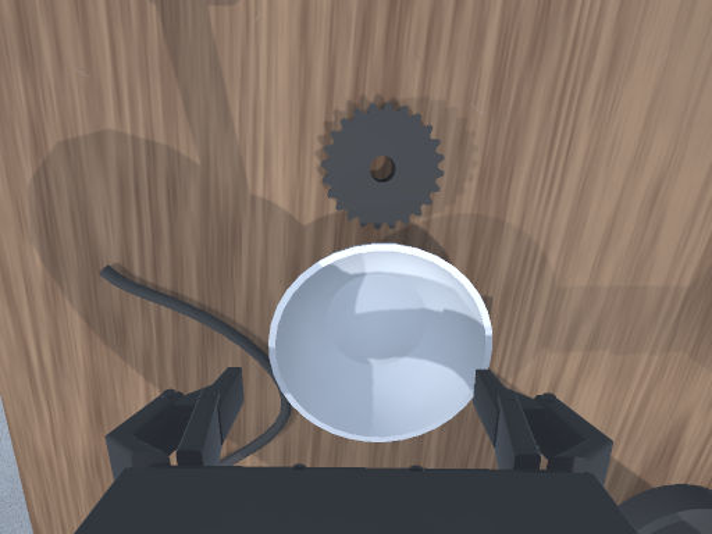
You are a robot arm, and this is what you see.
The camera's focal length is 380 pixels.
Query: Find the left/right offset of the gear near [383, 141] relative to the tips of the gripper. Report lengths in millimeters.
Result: From here, 10mm right.
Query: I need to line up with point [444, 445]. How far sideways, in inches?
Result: From here, 2in right.
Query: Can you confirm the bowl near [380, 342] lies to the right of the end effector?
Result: Yep.
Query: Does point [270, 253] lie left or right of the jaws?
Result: Pretty sure it's left.
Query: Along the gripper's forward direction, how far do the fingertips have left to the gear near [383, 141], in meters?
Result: Roughly 0.02m.
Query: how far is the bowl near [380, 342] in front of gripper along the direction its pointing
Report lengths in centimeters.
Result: 4cm ahead.
